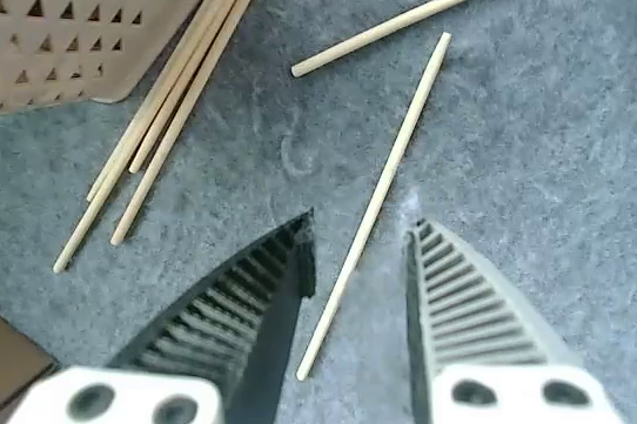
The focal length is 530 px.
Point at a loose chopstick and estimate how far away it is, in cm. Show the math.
Pixel: (388, 173)
Edge pixels: (301, 379), (447, 33)
Size in the image = sqrt((447 - 301)**2 + (379 - 33)**2) = 376 px
True size ~ 19.0 cm
Depth = focal length * true size / size in the image = 530 * 19.0 / 376 = 26.8 cm
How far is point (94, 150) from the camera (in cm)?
28.6
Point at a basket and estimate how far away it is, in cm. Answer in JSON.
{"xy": [62, 29], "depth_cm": 19.6}
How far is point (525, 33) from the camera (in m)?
0.23
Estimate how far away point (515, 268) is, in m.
0.25
